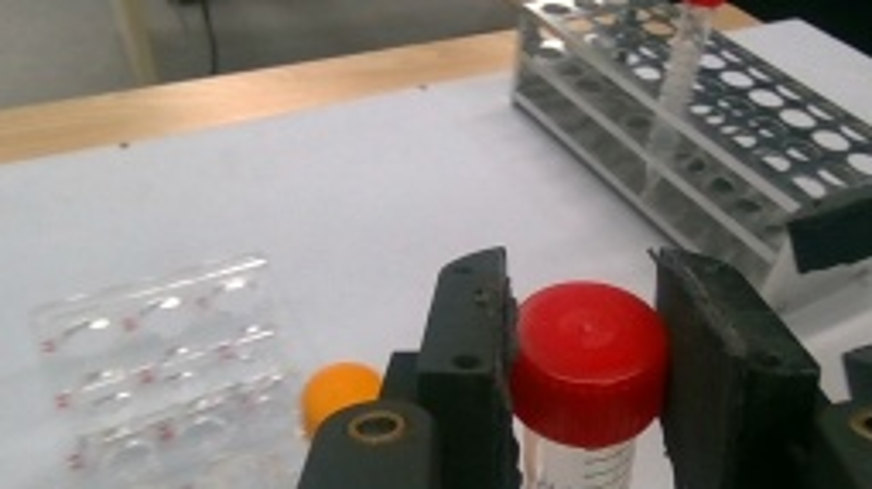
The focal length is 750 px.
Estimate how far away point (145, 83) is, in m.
1.62
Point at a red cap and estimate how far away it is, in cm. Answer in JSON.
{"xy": [589, 371], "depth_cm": 9.1}
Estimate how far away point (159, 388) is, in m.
0.23
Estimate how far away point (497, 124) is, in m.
0.50
